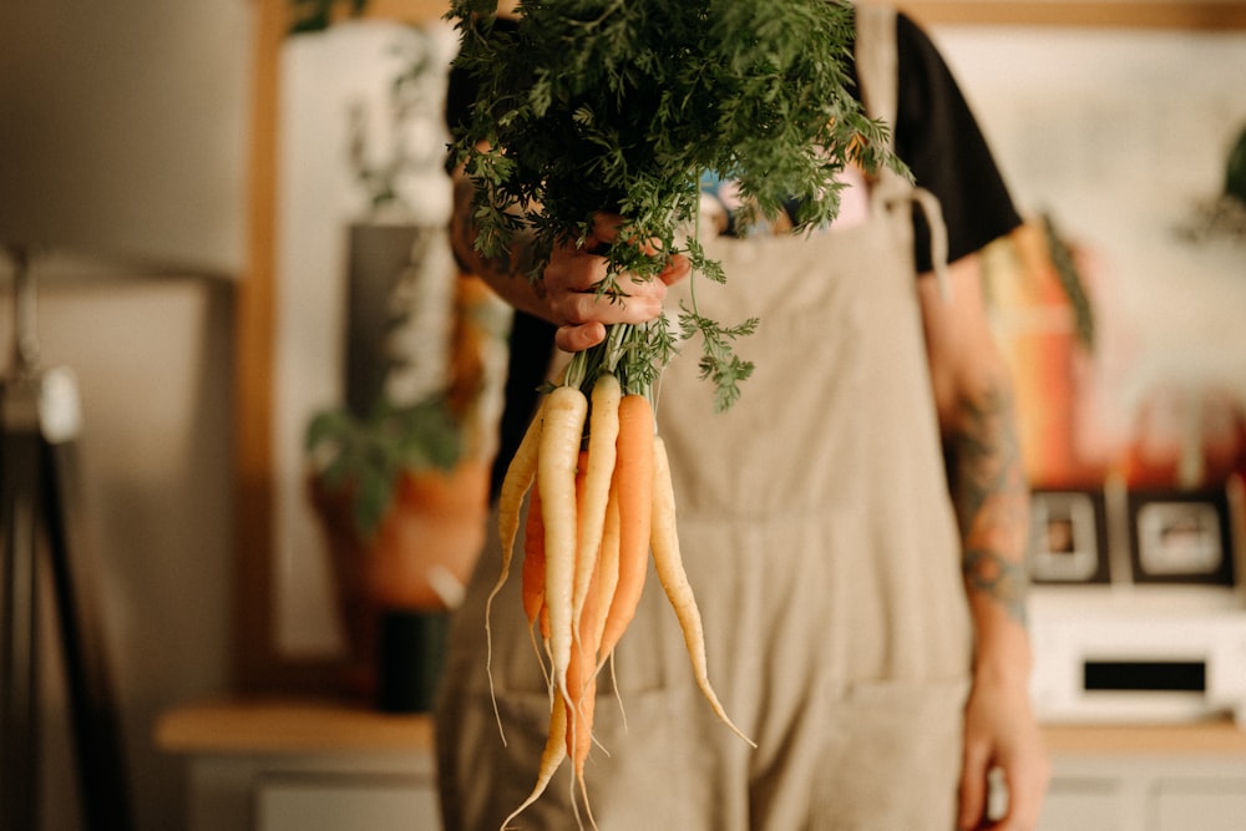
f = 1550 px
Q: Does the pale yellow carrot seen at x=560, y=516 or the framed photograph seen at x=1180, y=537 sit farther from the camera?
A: the framed photograph
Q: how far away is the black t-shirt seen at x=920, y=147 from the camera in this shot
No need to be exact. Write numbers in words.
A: one hundred sixteen centimetres
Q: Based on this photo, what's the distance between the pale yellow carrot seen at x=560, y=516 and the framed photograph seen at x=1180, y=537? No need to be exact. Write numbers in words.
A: ninety-eight centimetres
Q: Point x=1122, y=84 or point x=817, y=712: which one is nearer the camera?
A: point x=817, y=712
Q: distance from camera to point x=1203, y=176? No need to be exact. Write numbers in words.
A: one hundred seventy-six centimetres
